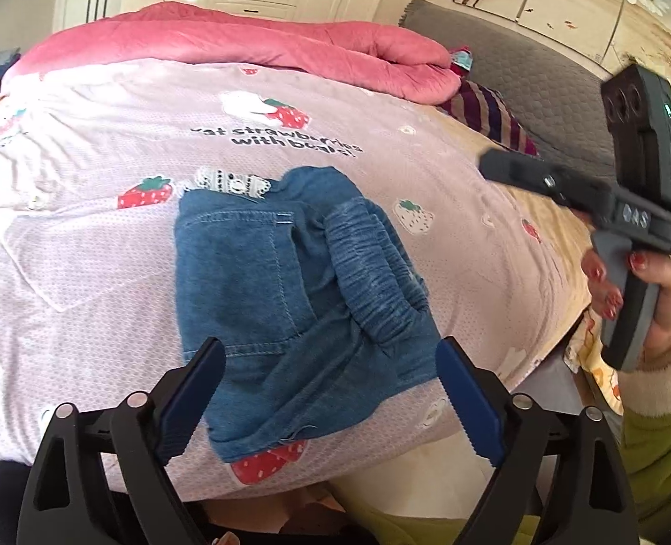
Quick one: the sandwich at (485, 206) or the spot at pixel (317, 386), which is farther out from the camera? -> not in the image
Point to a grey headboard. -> (517, 70)
